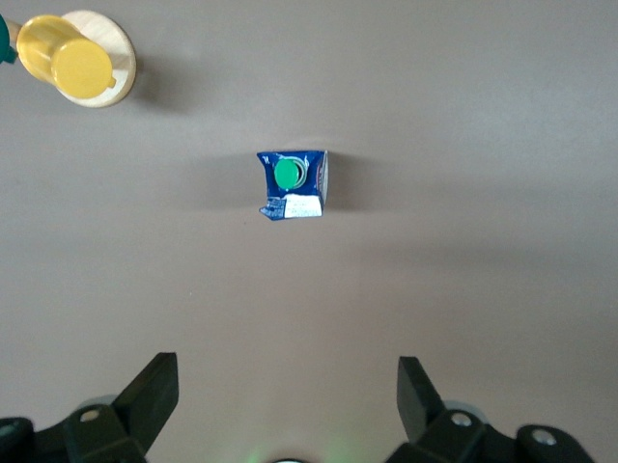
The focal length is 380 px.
range pixel (538, 207) to pixel (305, 396) (m) = 0.502
pixel (305, 396) camera range (m) = 0.670
pixel (421, 98) / pixel (284, 324) distance (m) = 0.421
pixel (538, 207) camera distance (m) = 0.578
